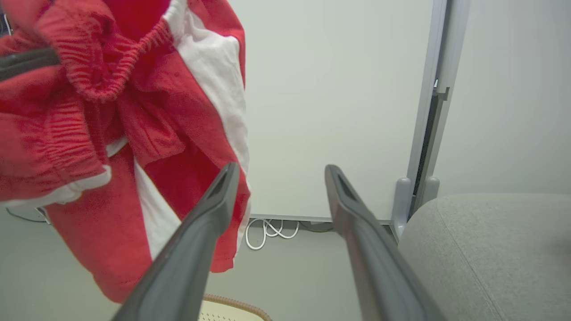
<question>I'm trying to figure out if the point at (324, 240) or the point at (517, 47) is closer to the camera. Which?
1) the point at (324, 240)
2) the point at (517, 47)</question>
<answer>2</answer>
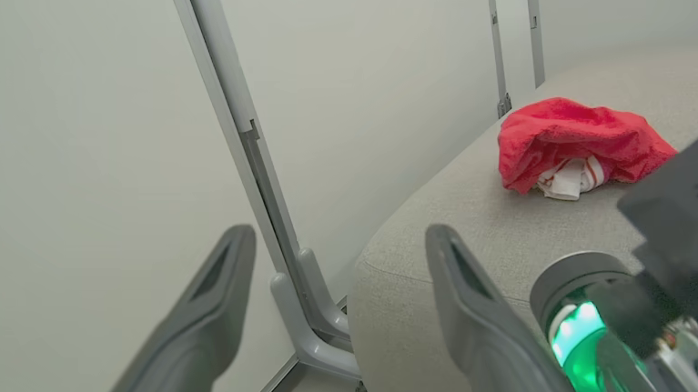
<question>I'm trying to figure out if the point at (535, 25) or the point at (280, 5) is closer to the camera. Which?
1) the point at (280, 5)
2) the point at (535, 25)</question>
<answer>1</answer>
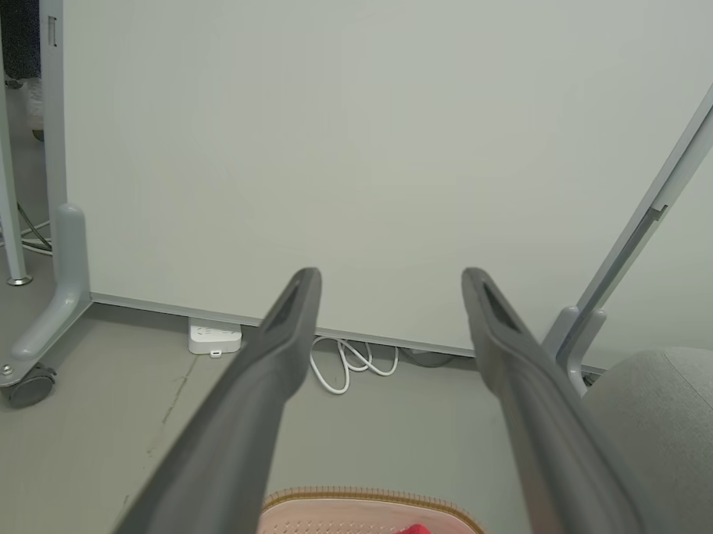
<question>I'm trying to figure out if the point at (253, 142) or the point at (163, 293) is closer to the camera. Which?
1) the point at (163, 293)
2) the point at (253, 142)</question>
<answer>2</answer>
